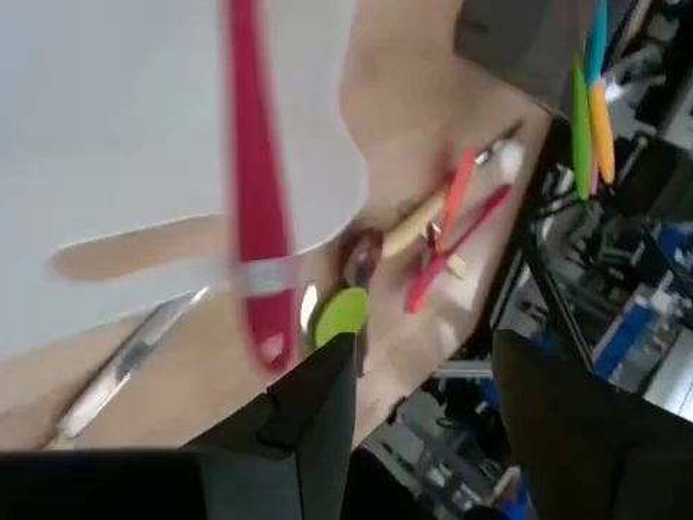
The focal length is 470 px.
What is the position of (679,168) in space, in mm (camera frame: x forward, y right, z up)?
(451, 338, 93)

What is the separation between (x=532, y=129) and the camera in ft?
1.570

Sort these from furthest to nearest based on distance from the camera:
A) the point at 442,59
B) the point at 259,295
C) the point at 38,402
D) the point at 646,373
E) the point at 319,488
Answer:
the point at 646,373, the point at 442,59, the point at 38,402, the point at 259,295, the point at 319,488

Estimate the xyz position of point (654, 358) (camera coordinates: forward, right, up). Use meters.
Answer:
(4.153, 2.886, -0.926)

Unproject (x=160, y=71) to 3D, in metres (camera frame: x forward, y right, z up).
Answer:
(0.175, -0.067, 0.069)

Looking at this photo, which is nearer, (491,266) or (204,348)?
(204,348)

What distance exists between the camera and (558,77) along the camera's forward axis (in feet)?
0.853

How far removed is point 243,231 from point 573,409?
96 mm

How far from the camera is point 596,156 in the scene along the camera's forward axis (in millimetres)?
314

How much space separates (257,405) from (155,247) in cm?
16.3

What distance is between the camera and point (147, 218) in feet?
0.519

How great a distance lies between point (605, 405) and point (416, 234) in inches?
12.64

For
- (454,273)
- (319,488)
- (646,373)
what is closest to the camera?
(319,488)

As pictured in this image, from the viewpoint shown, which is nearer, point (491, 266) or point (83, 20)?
point (83, 20)

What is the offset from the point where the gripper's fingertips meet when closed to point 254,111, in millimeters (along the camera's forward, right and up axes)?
(23, -43, 61)

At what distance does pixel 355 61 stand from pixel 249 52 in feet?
0.423

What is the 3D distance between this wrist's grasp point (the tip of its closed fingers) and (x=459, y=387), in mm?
862

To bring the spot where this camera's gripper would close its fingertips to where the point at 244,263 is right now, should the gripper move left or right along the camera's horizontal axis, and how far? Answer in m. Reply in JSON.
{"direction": "left", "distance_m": 0.046}

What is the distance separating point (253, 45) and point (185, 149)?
0.082m

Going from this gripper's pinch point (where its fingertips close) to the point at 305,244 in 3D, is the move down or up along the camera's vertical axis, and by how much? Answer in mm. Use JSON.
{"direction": "up", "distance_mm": 25}

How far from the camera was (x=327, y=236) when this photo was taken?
0.170 m

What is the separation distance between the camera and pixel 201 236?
23.1 centimetres

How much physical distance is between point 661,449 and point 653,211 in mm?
499

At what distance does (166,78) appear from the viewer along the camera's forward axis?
0.178 metres

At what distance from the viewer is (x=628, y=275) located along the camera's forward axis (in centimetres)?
456.0

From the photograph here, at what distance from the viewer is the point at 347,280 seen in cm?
34.8

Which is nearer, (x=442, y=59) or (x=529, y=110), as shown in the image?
(x=442, y=59)
